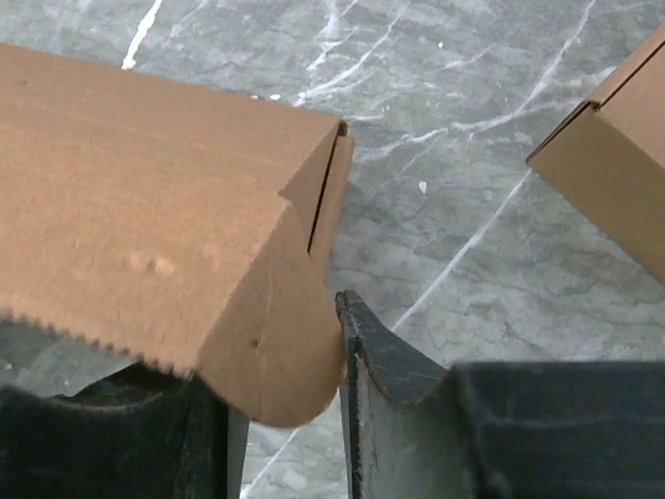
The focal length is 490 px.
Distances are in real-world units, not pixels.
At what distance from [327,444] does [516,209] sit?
0.444ft

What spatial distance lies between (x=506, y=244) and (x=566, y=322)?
0.140ft

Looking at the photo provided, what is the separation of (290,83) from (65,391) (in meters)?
0.18

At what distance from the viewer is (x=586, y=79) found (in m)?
0.24

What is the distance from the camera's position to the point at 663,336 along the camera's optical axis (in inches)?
8.59

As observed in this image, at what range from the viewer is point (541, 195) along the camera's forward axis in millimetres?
230

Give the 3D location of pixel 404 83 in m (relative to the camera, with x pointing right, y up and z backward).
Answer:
(0.036, 0.082, -0.241)

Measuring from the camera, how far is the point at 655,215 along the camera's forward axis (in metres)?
0.19

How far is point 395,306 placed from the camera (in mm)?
221

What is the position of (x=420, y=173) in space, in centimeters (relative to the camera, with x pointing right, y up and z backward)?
(4.2, 3.6, -23.2)

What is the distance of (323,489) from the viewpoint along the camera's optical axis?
20.6 centimetres

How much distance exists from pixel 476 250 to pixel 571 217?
0.05 m

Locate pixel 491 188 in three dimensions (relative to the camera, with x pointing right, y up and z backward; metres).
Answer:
(0.074, 0.029, -0.231)

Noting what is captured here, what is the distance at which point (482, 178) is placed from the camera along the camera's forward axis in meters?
0.23

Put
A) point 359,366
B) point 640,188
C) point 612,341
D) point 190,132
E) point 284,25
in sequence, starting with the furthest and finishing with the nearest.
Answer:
1. point 284,25
2. point 612,341
3. point 640,188
4. point 190,132
5. point 359,366

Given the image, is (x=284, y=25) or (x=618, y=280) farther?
(x=284, y=25)

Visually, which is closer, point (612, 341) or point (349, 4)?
point (612, 341)

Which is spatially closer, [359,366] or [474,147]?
[359,366]

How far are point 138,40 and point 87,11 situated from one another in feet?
0.11

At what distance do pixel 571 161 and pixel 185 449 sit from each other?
19.4cm

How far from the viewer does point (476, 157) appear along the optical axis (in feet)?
0.77

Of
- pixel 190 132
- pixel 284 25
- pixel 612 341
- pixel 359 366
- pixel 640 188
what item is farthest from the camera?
pixel 284 25

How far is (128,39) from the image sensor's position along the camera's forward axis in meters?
0.25
